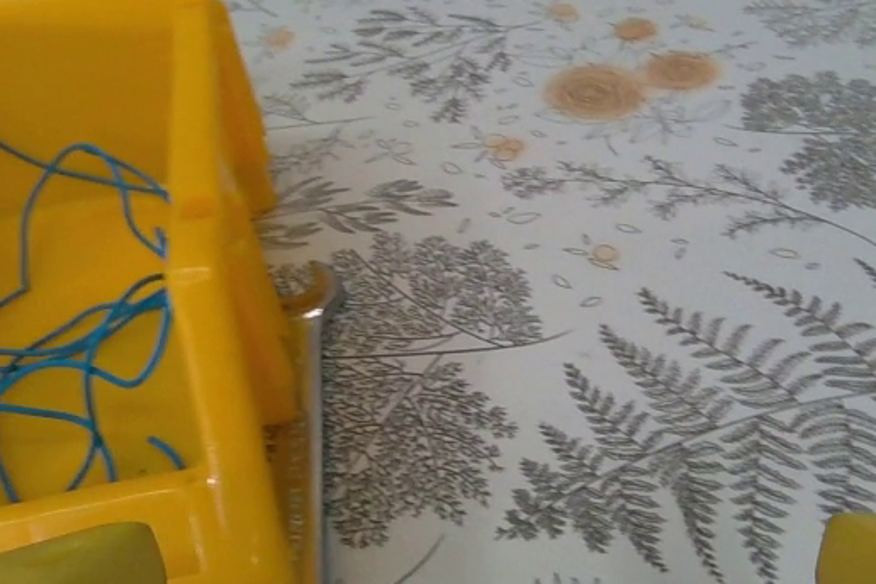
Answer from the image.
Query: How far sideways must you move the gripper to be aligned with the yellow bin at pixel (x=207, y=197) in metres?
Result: left: 0.058m
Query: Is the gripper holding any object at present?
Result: No, the gripper does not appear to be holding anything.
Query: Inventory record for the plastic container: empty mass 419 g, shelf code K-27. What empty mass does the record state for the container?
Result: 419 g
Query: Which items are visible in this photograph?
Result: A yellow bin, blue string or wire, a metal wrench, a botanical-patterned surface and the tips of a gripper are visible.
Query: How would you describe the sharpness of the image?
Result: Somewhat soft and grainy
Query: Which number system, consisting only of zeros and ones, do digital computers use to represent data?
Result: The binary system
